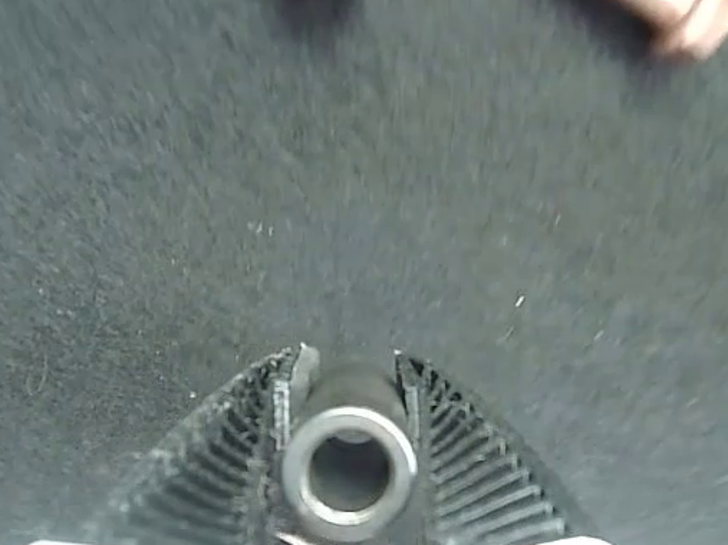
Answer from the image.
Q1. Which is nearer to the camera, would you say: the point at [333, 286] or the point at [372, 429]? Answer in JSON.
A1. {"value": "point at [372, 429]"}

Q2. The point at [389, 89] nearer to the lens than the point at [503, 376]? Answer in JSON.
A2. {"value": true}

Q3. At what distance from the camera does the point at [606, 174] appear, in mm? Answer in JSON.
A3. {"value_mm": 159}

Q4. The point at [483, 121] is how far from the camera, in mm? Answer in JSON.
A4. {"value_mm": 156}

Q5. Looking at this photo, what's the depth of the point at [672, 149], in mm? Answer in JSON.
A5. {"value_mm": 157}

